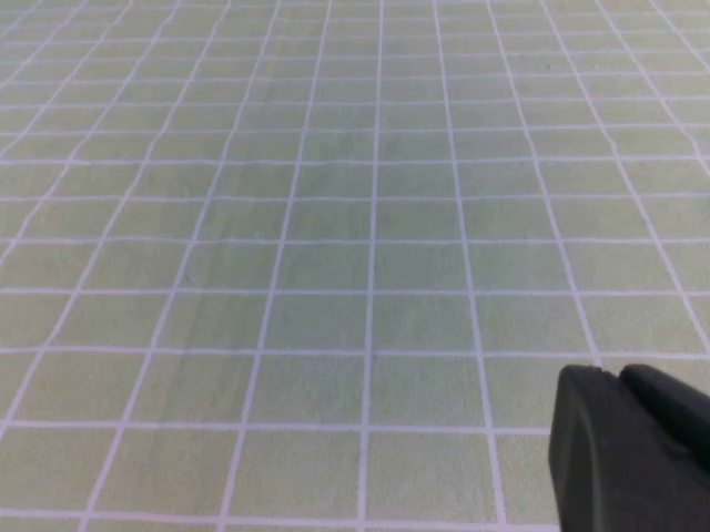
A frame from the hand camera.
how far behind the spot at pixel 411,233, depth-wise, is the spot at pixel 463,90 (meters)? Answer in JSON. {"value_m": 0.115}
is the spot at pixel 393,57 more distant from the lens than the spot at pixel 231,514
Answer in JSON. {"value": true}
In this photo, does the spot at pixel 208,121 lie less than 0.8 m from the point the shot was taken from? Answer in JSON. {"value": true}
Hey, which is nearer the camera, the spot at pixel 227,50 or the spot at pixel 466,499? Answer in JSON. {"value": "spot at pixel 466,499"}
